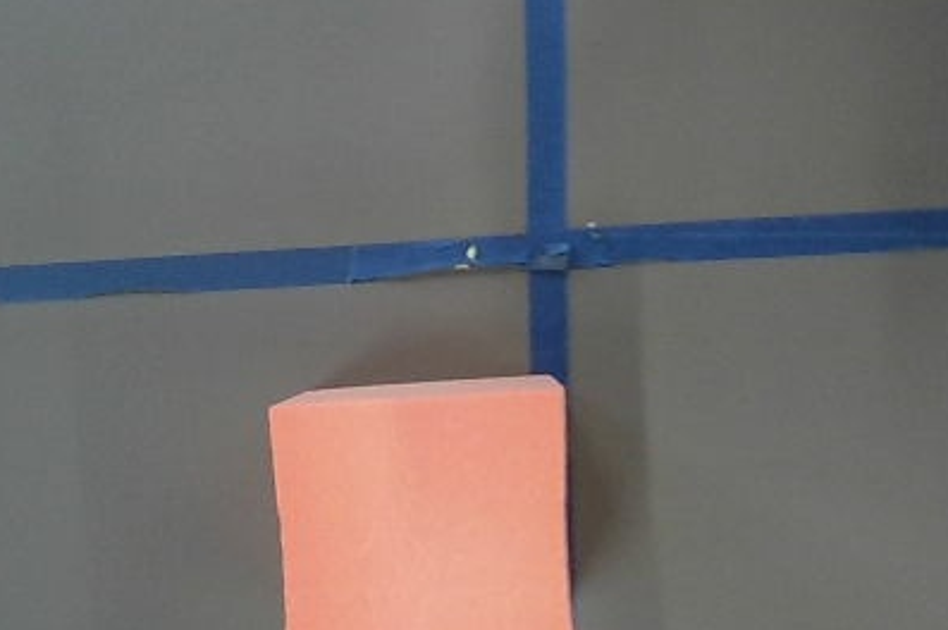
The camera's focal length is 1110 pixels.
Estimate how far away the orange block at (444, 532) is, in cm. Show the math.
Actual span ~ 5.7 cm
Edge pixels: (282, 539), (564, 527)
Span in pixels = sqrt((564 - 282)**2 + (539 - 527)**2) = 282 px
Distance = focal length * actual span / span in pixels = 1110 * 5.7 / 282 = 22.4 cm
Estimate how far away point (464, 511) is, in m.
0.224
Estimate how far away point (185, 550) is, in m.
0.294
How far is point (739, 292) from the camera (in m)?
0.274
